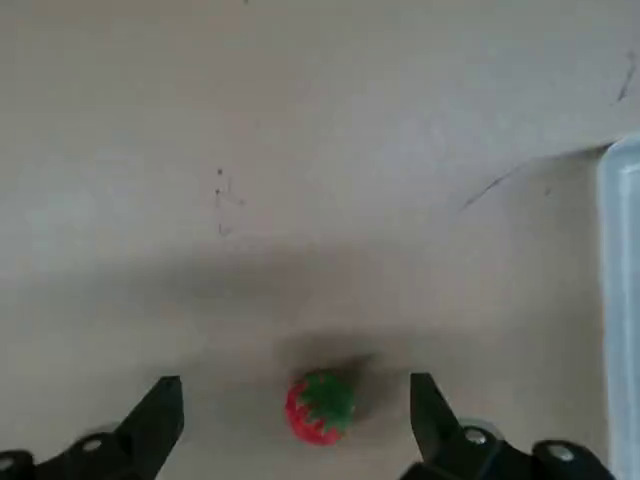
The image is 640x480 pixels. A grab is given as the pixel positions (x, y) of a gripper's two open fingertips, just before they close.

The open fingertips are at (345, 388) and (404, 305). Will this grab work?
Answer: No

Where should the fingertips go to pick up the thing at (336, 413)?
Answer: [[265, 391], [377, 410]]

